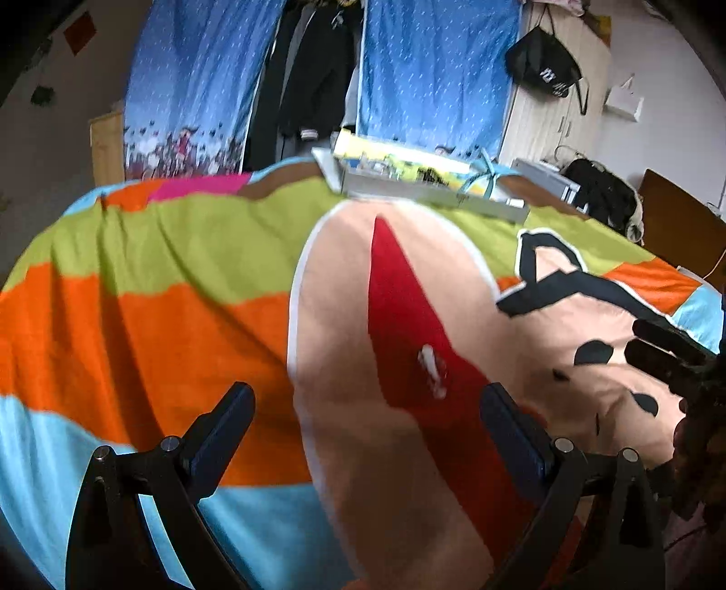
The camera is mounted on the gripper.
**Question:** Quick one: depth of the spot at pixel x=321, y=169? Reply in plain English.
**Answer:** It's roughly 43.0 cm from the lens.

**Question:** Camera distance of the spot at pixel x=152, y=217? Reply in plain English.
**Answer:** That's 31.9 cm.

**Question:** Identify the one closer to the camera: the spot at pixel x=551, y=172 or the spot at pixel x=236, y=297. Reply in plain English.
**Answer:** The spot at pixel x=236, y=297 is closer to the camera.

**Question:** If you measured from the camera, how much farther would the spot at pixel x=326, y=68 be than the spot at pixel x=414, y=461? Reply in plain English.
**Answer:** The gap is 58.5 cm.

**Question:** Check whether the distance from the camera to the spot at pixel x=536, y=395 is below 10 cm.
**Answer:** nope

